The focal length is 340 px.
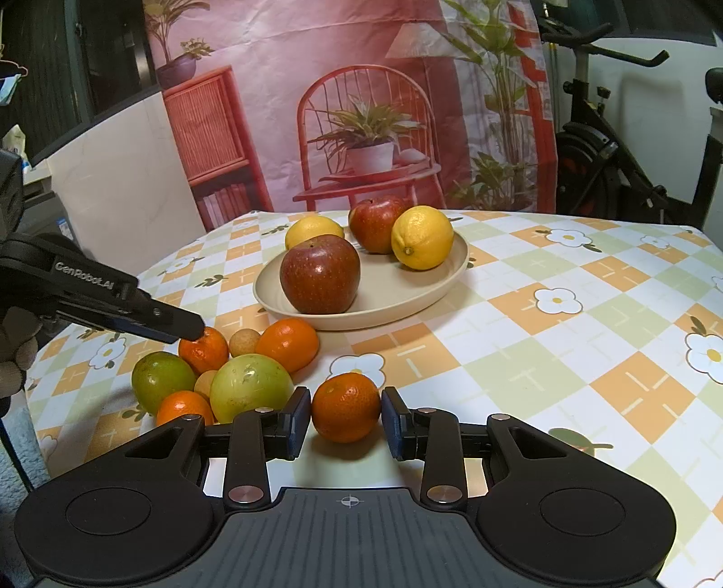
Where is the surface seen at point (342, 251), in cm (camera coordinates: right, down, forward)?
(-0.3, -4.7, 23.8)

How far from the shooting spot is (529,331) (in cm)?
20.3

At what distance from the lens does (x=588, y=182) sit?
91.8 cm

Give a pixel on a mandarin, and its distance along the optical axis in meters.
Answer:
(346,406), 0.132 meters

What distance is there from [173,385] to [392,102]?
3.089 feet

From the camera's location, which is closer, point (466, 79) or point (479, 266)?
point (479, 266)

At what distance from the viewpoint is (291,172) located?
0.876 meters

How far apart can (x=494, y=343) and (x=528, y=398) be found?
52 mm

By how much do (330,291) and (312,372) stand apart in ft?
0.187

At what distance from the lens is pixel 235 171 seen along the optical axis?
2.746 feet

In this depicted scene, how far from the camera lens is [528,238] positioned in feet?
1.071

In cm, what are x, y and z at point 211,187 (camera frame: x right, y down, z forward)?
(-37.7, -35.9, 84.2)

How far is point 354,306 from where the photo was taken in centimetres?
27.2

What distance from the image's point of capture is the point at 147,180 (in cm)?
103.7

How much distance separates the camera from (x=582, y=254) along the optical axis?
27.1 cm

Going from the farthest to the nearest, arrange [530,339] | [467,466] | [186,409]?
[530,339] → [186,409] → [467,466]

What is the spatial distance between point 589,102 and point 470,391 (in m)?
1.270

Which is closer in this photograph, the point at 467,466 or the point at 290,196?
the point at 467,466
